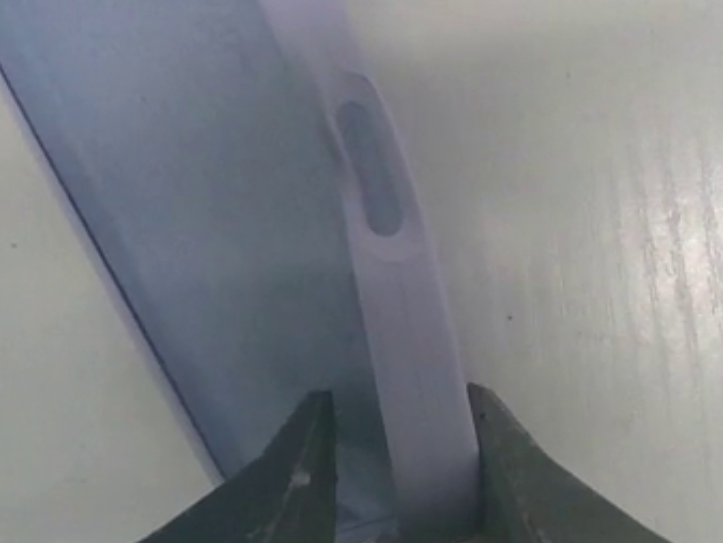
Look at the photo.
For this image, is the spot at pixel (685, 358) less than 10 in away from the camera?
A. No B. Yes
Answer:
B
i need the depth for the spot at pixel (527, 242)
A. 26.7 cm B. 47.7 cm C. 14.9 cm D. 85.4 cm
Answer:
C
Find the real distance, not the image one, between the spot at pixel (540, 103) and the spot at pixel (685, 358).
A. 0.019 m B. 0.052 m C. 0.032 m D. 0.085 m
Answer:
B
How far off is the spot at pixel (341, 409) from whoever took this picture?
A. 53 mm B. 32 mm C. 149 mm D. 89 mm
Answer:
C
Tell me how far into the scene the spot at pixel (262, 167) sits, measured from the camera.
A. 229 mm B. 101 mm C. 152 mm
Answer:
C
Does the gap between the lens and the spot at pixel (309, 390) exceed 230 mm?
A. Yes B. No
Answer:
B
